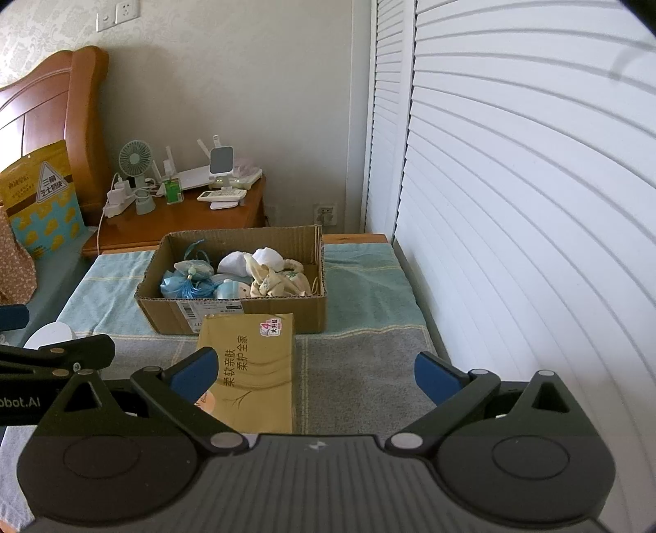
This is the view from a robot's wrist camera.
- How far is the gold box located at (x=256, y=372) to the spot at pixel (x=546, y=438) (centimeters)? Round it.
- 24 cm
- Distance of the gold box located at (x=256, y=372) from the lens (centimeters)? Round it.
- 25 cm
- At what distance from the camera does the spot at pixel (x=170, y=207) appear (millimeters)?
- 788 mm
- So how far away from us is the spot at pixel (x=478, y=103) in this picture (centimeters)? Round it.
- 23 cm
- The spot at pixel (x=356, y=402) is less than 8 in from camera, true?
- nope
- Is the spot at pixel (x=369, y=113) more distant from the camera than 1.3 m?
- nope
